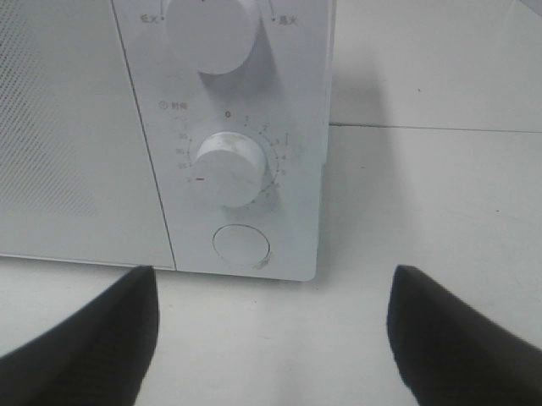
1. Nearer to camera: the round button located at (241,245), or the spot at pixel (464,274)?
The round button located at (241,245)
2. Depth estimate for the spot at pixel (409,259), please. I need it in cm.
31.7cm
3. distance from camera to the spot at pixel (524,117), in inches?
19.6in
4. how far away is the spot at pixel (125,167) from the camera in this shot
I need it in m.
0.239m
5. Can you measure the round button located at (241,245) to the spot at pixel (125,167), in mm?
83mm
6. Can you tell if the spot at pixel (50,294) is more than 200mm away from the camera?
Yes
